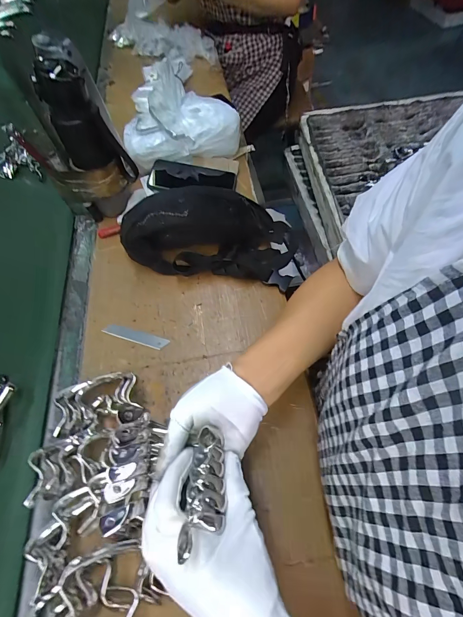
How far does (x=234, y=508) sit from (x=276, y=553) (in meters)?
0.129

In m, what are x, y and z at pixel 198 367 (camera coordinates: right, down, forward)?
(-0.046, 0.083, 0.439)

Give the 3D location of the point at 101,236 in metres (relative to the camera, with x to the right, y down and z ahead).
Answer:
(-0.241, -0.134, 0.578)

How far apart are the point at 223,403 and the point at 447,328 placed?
0.632ft

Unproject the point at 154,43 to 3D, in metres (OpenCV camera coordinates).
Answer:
(-0.236, -0.812, 0.955)

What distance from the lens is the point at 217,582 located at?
0.718 ft

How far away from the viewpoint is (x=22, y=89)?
42.6 cm

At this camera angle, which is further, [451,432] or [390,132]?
[390,132]

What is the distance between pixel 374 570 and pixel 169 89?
777mm

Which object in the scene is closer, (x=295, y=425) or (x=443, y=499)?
(x=443, y=499)

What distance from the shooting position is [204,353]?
0.448m

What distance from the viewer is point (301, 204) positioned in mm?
867

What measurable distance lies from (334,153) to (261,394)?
0.763 metres

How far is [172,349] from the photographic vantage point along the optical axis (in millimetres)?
454

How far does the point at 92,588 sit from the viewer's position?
0.313m

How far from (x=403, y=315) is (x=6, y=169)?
83.5 centimetres

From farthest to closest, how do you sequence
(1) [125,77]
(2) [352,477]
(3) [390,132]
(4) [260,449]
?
(1) [125,77], (3) [390,132], (4) [260,449], (2) [352,477]

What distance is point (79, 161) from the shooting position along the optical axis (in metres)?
0.508

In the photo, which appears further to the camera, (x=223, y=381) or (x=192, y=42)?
(x=192, y=42)

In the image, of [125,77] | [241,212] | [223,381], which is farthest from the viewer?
[125,77]

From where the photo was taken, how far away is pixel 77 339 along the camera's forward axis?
47.0 cm

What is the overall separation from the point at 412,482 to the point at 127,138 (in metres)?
0.693

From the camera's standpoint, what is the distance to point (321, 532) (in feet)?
1.108
